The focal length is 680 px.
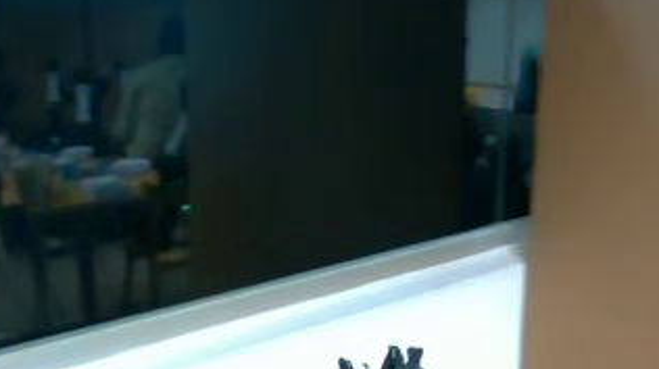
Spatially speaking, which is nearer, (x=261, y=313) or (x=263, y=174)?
(x=261, y=313)

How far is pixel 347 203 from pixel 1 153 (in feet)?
2.46

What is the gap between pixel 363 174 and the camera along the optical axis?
163.3 cm

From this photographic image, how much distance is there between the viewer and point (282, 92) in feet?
5.22

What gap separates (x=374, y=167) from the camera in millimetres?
1637

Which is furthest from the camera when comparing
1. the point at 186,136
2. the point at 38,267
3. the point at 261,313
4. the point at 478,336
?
the point at 186,136

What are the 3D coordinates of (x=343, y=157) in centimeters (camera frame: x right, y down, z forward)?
(3.5, -6.4, 162.3)

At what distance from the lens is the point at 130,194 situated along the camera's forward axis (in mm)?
1505

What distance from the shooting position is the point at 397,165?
1.65 m

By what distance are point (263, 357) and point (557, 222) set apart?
32.1cm

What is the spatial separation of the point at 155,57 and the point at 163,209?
0.34 metres

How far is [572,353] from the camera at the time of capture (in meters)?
0.69

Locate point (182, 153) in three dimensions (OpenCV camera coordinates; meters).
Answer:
(-0.328, -0.070, 1.545)

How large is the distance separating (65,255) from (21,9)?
1.682ft

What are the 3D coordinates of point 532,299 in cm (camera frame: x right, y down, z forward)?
(22.2, 12.5, 72.3)

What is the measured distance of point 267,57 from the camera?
157.8cm

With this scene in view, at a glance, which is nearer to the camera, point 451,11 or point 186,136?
point 186,136

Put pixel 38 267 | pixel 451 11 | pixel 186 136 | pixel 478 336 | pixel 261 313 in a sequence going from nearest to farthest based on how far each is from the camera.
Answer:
pixel 261 313, pixel 478 336, pixel 38 267, pixel 186 136, pixel 451 11

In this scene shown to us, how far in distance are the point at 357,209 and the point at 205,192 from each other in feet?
1.18

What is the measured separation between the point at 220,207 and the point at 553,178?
40.33 inches

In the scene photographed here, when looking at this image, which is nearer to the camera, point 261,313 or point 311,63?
point 261,313

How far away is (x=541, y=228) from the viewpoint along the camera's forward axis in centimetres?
69.8

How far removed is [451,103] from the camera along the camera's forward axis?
5.474 ft
